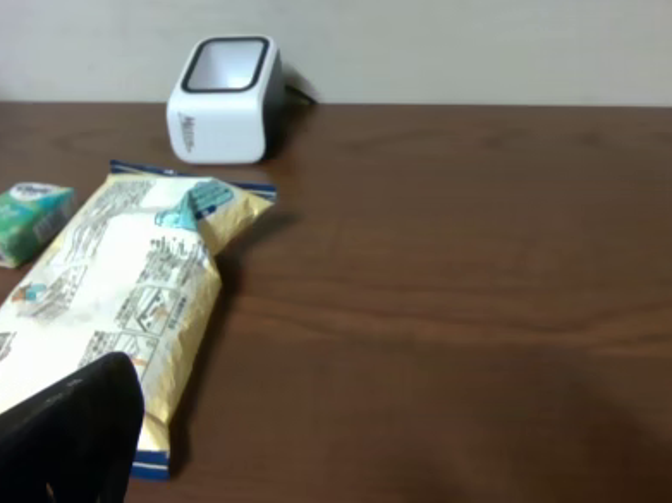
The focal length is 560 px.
forward reach from fingertips to the green packet: 25.8 cm.
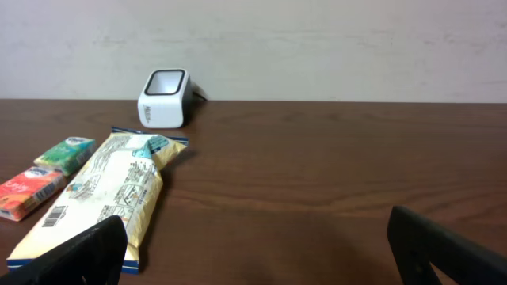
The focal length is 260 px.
forward reach from fingertips to the green packet: 27.0 cm.
